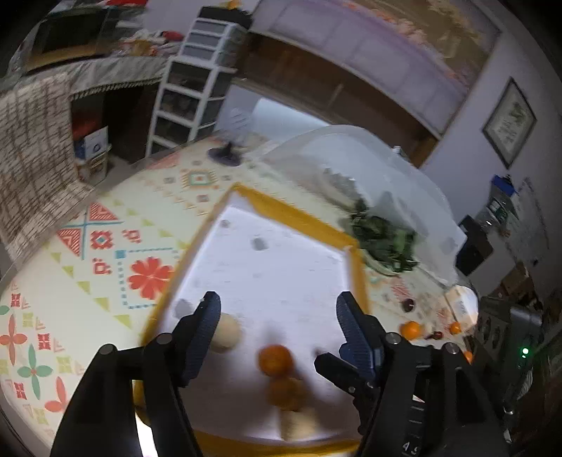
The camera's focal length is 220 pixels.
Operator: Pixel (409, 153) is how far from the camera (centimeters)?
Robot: That's 132.9 centimeters.
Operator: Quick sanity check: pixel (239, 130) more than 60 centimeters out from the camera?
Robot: no
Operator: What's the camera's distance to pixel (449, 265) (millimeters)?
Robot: It's about 504 millimeters away.
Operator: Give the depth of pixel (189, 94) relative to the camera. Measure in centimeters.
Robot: Maybe 103.8 centimeters.
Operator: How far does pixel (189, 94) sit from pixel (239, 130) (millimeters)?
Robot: I get 1037 millimeters.
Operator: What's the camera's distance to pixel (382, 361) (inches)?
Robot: Roughly 2.7 inches from the viewpoint.
